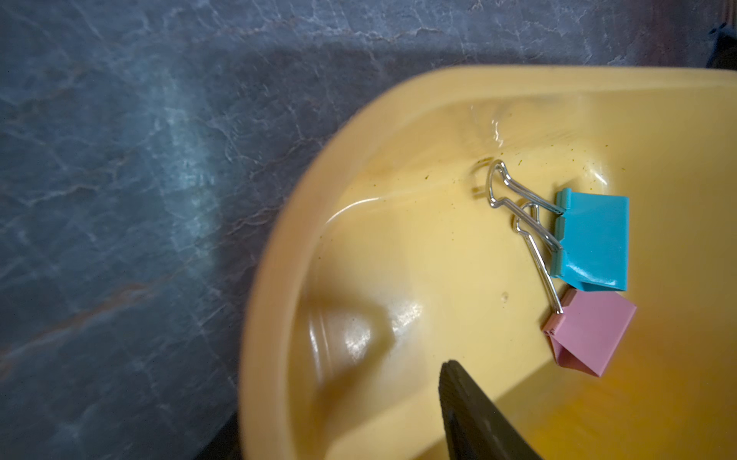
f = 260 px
**Question:** Quick one: lateral offset from the jaws to the light blue clip at (589, 242) in inches? Leave out the unit. Use signs: + is right.
**Answer:** 5.1

**Question:** What is the remaining forward travel for the fingers to reach the light blue clip at (589, 242) in inches? Leave out the unit.
**Answer:** 2.7

**Question:** in gripper frame, up/down to the light blue clip at (589, 242) in inches? Leave out the unit. Positive means down.
**Answer:** -0.5

